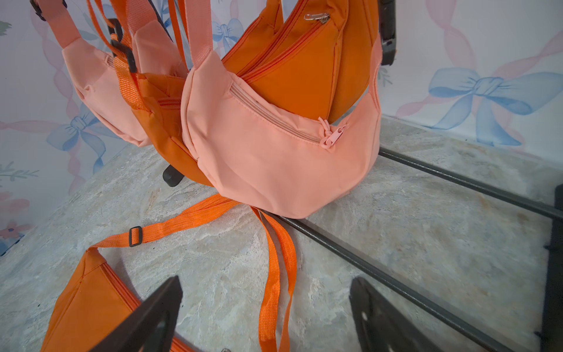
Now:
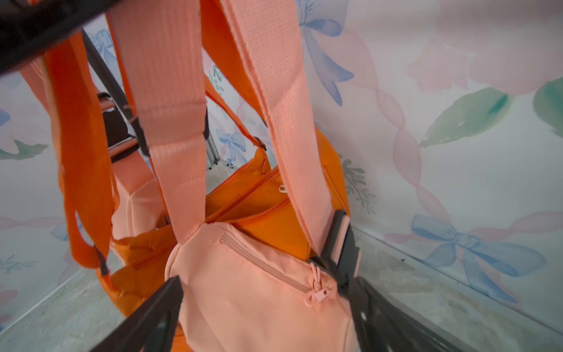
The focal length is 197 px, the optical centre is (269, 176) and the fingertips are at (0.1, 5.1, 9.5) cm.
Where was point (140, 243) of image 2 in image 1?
[157, 82]
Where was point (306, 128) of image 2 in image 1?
out of view
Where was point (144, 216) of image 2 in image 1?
[154, 64]
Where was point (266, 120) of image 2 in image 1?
out of view
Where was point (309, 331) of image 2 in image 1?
[329, 167]
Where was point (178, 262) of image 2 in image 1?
[194, 97]
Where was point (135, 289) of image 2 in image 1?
[163, 123]
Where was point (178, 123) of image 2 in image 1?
out of view
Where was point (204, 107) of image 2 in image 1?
out of view
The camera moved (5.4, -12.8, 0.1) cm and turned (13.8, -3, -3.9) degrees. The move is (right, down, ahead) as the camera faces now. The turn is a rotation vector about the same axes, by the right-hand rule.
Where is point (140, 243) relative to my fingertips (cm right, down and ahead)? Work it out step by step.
In image 1: (157, 82)
Lens distortion: small, but non-square pixels can throw off triangulation
Depth ≈ 23.9 cm
Right of the camera ≈ -15.6 cm
Down from the camera ≈ 7.6 cm
Offset = (right, down, depth) − fingertips = (-15.6, 7.6, 23.9) − (0.1, 5.1, 9.5) = (-15.7, 2.5, 14.4) cm
Would closing now pinch that exact spot? no
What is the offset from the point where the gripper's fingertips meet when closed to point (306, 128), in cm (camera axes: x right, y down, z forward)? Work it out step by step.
In image 1: out of view, so can't triangulate
Depth ≈ 11.3 cm
Right of the camera ≈ 2.2 cm
Down from the camera ≈ -2.6 cm
Offset = (right, down, depth) − fingertips = (2.2, -2.6, 11.3) − (0.1, 5.1, 9.5) = (2.1, -7.7, 1.8) cm
Would closing now pinch that exact spot? no
